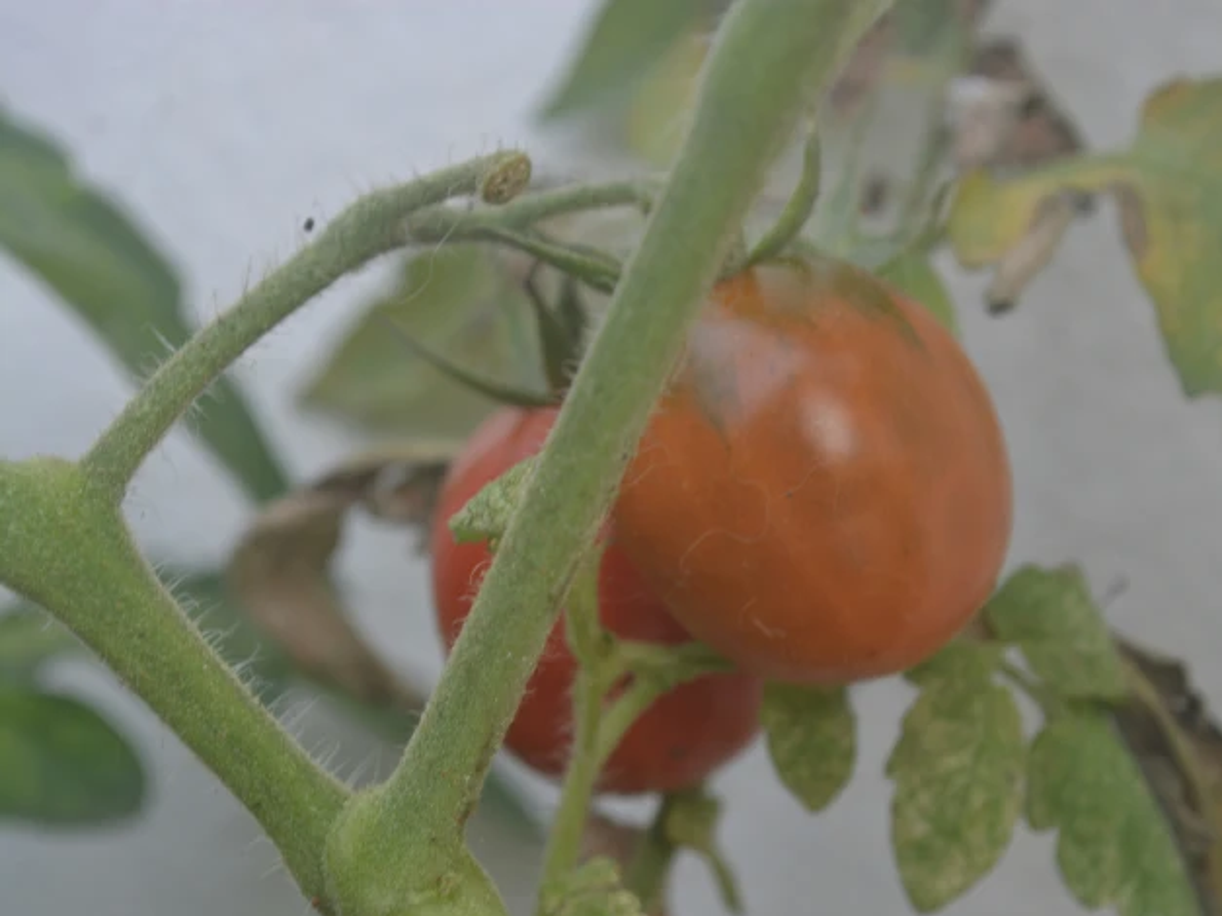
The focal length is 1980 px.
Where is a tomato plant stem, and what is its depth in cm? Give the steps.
Pixel: (269, 312)
Edges: (86, 464), (519, 152)
Apparent span = sqrt((519 - 86)**2 + (464 - 152)**2) = 534 px
Real span ~ 5.4 cm
Distance = focal length * real span / apparent span = 1980 * 5.4 / 534 = 20.0 cm
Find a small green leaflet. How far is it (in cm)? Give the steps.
Pixel: (955, 776)
Edges: (938, 909), (971, 644)
Apparent span = sqrt((971 - 938)**2 + (909 - 644)**2) = 267 px
Real span ~ 3.2 cm
Distance = focal length * real span / apparent span = 1980 * 3.2 / 267 = 23.7 cm
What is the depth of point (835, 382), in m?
0.214
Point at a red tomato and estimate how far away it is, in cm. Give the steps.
Pixel: (819, 478)
Edges: (811, 260), (827, 681)
Apparent span = sqrt((827 - 811)**2 + (681 - 260)**2) = 421 px
Real span ~ 4.6 cm
Distance = focal length * real span / apparent span = 1980 * 4.6 / 421 = 21.6 cm
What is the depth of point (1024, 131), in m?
0.313
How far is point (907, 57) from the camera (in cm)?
34.2
